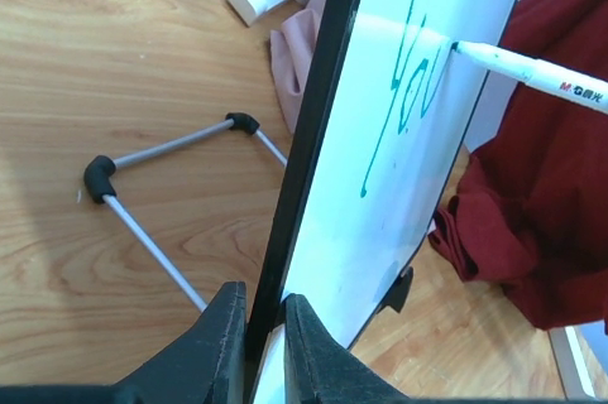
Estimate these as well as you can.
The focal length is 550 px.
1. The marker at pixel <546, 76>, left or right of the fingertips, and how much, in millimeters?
100 to the right
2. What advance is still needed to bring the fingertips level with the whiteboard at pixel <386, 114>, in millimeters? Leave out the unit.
43
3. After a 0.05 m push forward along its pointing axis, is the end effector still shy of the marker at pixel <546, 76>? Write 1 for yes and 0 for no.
1
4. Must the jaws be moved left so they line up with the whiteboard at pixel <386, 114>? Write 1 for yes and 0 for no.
0
